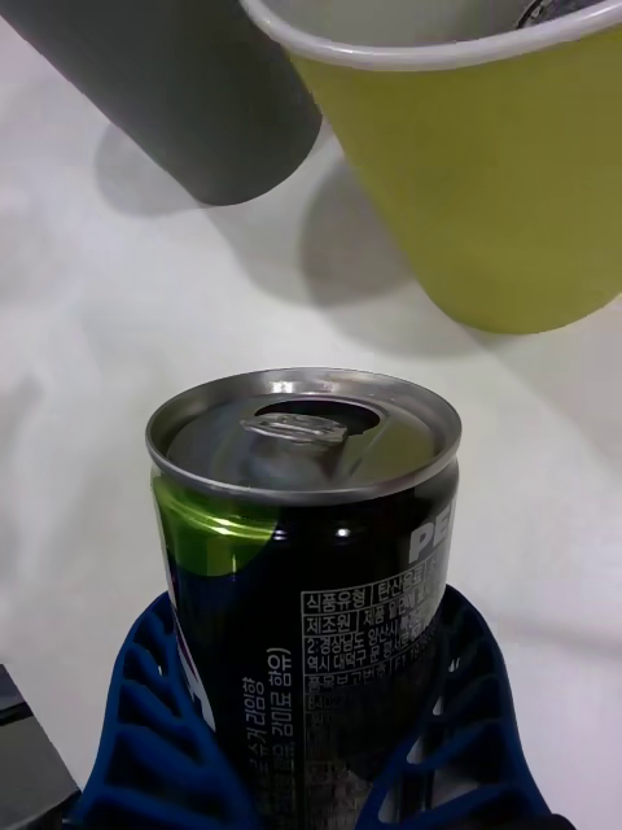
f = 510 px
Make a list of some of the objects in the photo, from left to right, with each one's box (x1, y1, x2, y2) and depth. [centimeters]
1. dark gray cup: [0, 0, 321, 205], 36.6 cm
2. yellow-green cup: [242, 0, 622, 333], 17.1 cm

